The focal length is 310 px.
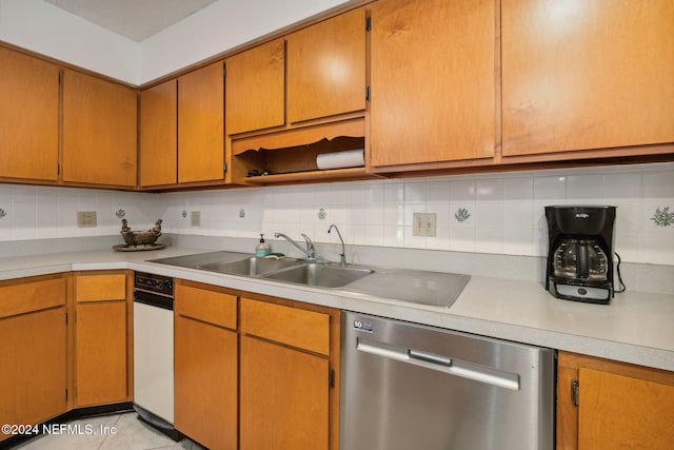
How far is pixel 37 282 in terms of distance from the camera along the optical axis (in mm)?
1580

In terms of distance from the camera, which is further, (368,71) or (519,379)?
(368,71)

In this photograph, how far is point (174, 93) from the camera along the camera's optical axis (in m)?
2.04

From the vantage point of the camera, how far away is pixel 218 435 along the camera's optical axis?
4.63ft

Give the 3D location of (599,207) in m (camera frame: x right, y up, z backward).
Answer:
(0.87, 0.06, -1.02)

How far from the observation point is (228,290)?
139 cm

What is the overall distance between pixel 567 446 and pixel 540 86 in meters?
1.05

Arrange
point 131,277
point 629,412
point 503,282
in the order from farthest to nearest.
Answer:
1. point 131,277
2. point 503,282
3. point 629,412

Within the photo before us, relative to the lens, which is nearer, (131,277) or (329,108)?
(329,108)

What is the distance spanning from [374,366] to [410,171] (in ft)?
2.55

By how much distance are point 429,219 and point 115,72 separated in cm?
230

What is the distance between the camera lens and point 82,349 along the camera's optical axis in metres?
1.73

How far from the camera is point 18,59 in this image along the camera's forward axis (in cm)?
171

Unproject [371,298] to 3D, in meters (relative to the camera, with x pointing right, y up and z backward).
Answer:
(0.12, -0.25, -1.04)

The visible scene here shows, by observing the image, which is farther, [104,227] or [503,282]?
[104,227]

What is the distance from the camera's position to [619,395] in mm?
731

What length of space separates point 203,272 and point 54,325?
3.11 feet

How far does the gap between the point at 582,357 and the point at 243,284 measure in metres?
1.15

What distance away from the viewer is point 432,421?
3.03 ft

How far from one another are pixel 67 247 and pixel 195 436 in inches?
61.8

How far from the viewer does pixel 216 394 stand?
4.64 ft

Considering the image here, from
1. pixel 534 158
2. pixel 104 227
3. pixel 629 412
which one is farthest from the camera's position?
pixel 104 227

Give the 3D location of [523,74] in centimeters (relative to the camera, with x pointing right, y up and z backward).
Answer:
(63, 51, -105)
